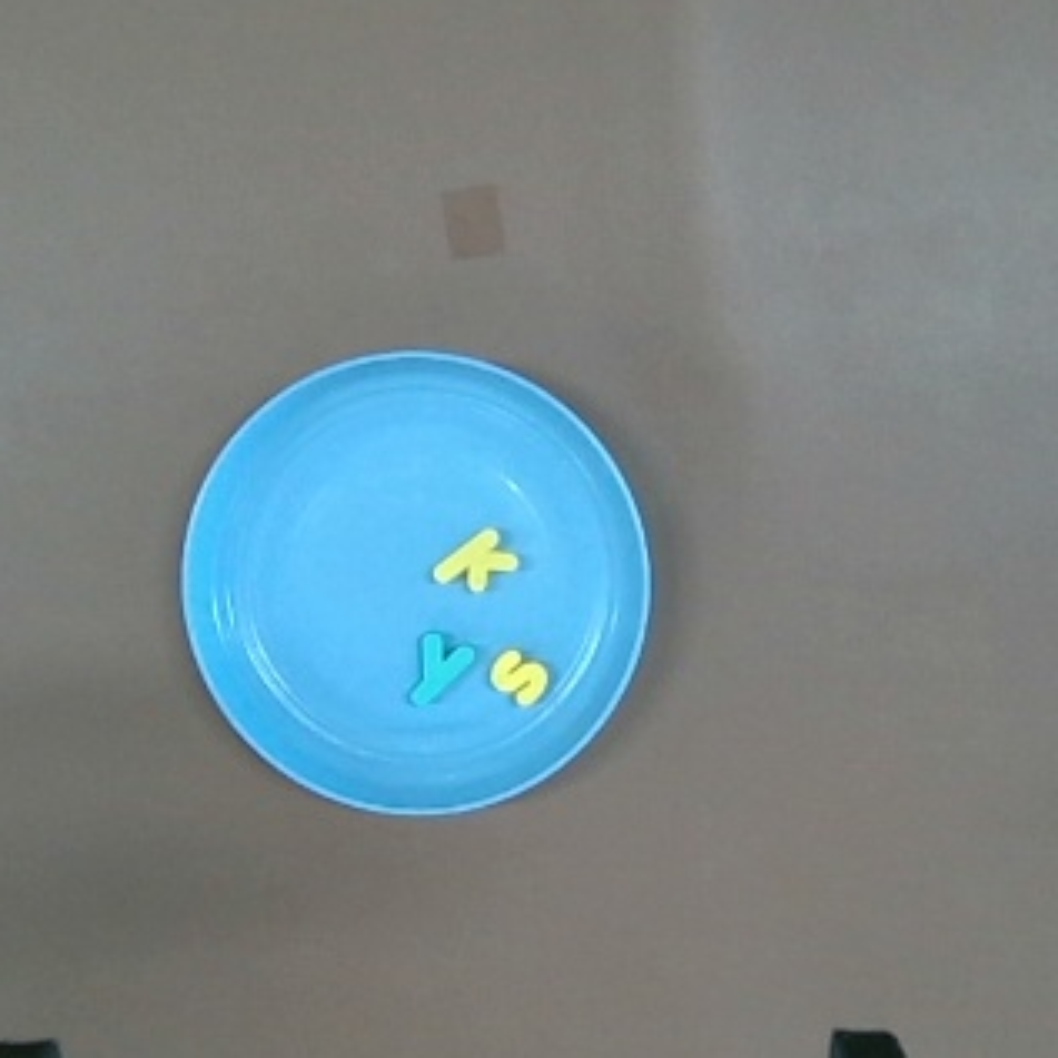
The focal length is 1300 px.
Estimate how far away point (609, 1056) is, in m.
0.59
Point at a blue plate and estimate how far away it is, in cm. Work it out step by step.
Location: (365, 672)
Opposite edges: (185, 582), (649, 582)
Span in pixels = 649 - 185 = 464 px
Actual span ≈ 19.7 cm
Distance from the camera = focal length × actual span / span in pixels = 1300 × 19.7 / 464 = 55.2 cm
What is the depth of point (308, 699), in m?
0.57
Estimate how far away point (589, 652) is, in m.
0.56
